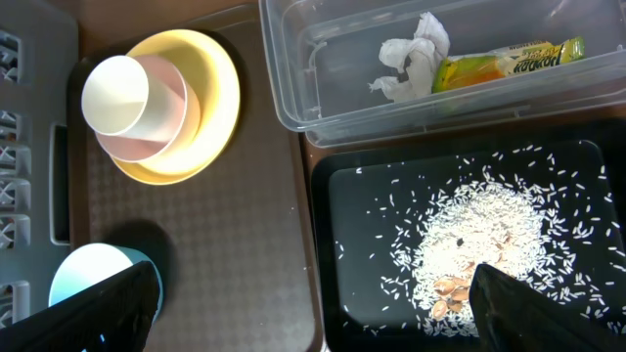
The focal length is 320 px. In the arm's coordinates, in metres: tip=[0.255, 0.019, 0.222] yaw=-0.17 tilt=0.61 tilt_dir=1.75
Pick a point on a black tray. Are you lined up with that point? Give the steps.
Black tray: at (362, 215)
Going straight down, the gripper lands at: (364, 242)
Error right in the picture ~ -0.002 m
Error up in the picture ~ 0.027 m
Picture right, in the arm's axes = (cos(yaw), sin(yaw)) = (cos(-0.17), sin(-0.17)) = (0.986, -0.169)
Picture up, in the arm's axes = (-sin(yaw), cos(yaw)) = (0.169, 0.986)
Move = error right * picture right + error up * picture up = -0.002 * (0.986, -0.169) + 0.027 * (0.169, 0.986) = (0.003, 0.027) m
Target = tip + move = (0.255, 0.019) + (0.003, 0.027) = (0.258, 0.046) m
Distance to move = sqrt(0.003**2 + 0.027**2) = 0.027 m
Lined up (within 0.02 m)? 0.027 >= 0.02, so no
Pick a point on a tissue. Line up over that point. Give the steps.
Tissue: at (414, 58)
Going straight down, the gripper lands at: (364, 242)
Error right in the picture ~ 0.051 m
Error up in the picture ~ 0.169 m
Picture right, in the arm's axes = (cos(yaw), sin(yaw)) = (cos(-0.17), sin(-0.17)) = (0.986, -0.169)
Picture up, in the arm's axes = (-sin(yaw), cos(yaw)) = (0.169, 0.986)
Move = error right * picture right + error up * picture up = 0.051 * (0.986, -0.169) + 0.169 * (0.169, 0.986) = (0.079, 0.158) m
Target = tip + move = (0.255, 0.019) + (0.079, 0.158) = (0.334, 0.177) m
Distance to move = sqrt(0.079**2 + 0.158**2) = 0.177 m
Lined up before moving (within 0.02 m)? 0.177 >= 0.02, so no
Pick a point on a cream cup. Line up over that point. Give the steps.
Cream cup: at (132, 98)
Going straight down, the gripper lands at: (364, 242)
Error right in the picture ~ -0.207 m
Error up in the picture ~ 0.134 m
Picture right, in the arm's axes = (cos(yaw), sin(yaw)) = (cos(-0.17), sin(-0.17)) = (0.986, -0.169)
Picture up, in the arm's axes = (-sin(yaw), cos(yaw)) = (0.169, 0.986)
Move = error right * picture right + error up * picture up = -0.207 * (0.986, -0.169) + 0.134 * (0.169, 0.986) = (-0.181, 0.167) m
Target = tip + move = (0.255, 0.019) + (-0.181, 0.167) = (0.074, 0.186) m
Distance to move = sqrt((-0.181)**2 + 0.167**2) = 0.246 m
Lined up before moving (within 0.02 m)? 0.246 >= 0.02, so no
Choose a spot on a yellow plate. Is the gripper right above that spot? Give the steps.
Yellow plate: at (210, 128)
Going straight down, the gripper lands at: (364, 242)
Error right in the picture ~ -0.172 m
Error up in the picture ~ 0.125 m
Picture right, in the arm's axes = (cos(yaw), sin(yaw)) = (cos(-0.17), sin(-0.17)) = (0.986, -0.169)
Picture up, in the arm's axes = (-sin(yaw), cos(yaw)) = (0.169, 0.986)
Move = error right * picture right + error up * picture up = -0.172 * (0.986, -0.169) + 0.125 * (0.169, 0.986) = (-0.148, 0.152) m
Target = tip + move = (0.255, 0.019) + (-0.148, 0.152) = (0.107, 0.171) m
Distance to move = sqrt((-0.148)**2 + 0.152**2) = 0.212 m
Lined up (within 0.02 m)? 0.212 >= 0.02, so no
